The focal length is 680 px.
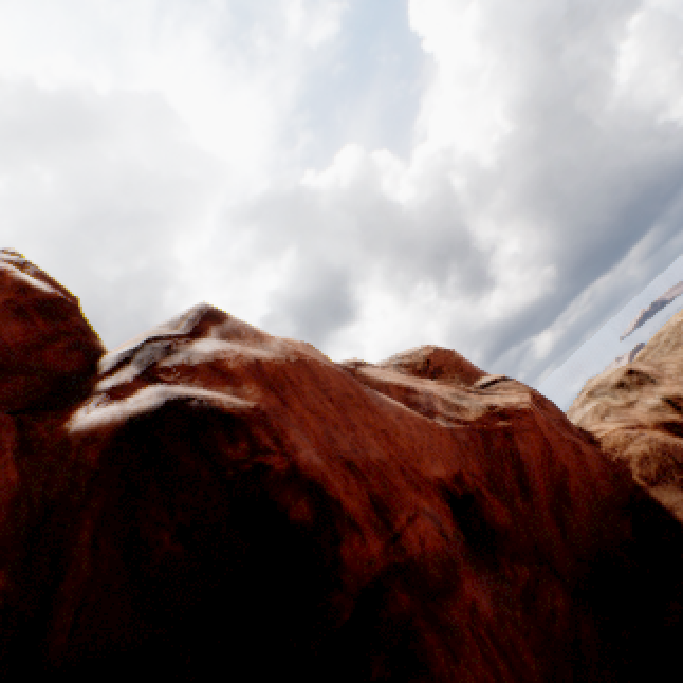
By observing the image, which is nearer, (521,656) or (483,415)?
(521,656)

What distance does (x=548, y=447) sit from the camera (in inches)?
335

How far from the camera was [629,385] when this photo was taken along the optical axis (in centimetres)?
1380

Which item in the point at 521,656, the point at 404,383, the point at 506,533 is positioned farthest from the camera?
the point at 404,383

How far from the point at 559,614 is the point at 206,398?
4.49 m

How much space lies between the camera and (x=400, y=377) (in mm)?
11380

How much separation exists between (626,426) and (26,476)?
9.10 meters

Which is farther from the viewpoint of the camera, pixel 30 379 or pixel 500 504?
pixel 500 504

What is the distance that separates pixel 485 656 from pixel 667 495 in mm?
4246

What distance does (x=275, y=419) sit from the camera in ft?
19.5

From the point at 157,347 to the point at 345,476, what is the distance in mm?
2383

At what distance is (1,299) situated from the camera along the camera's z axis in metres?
7.42

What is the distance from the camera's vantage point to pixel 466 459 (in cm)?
797

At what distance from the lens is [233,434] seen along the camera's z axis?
18.2 ft

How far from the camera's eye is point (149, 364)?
669 cm

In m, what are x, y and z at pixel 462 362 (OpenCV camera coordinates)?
(2.57, 0.48, 13.97)

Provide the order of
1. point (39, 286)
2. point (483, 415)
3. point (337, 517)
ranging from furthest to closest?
point (483, 415), point (39, 286), point (337, 517)

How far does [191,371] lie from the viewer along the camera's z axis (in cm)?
651

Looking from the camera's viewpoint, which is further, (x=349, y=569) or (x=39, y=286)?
(x=39, y=286)

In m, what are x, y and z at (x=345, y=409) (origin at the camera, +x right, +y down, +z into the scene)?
(0.08, 0.72, 7.04)

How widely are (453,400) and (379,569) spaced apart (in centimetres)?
456

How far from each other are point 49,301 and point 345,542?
4284 millimetres

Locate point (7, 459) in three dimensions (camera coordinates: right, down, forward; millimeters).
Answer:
(-2276, 865, 5151)
